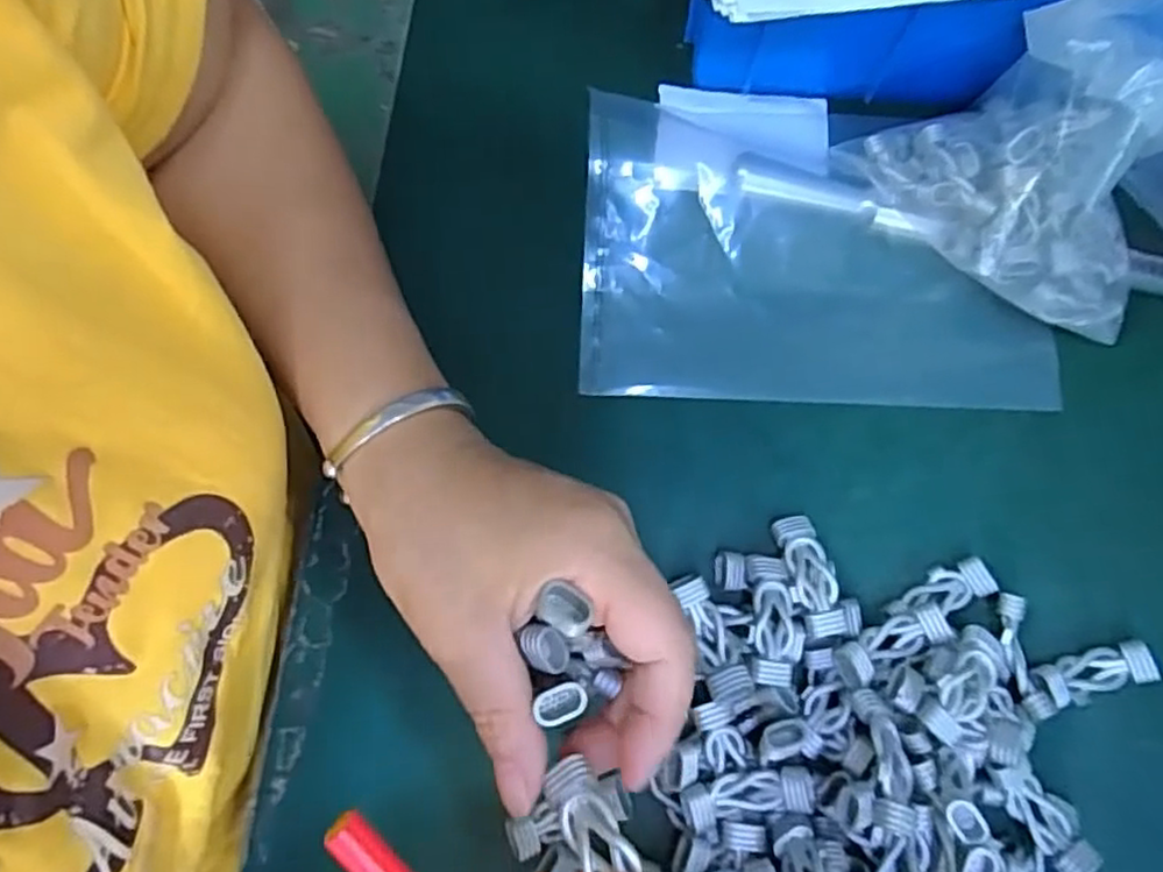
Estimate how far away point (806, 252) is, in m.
0.34
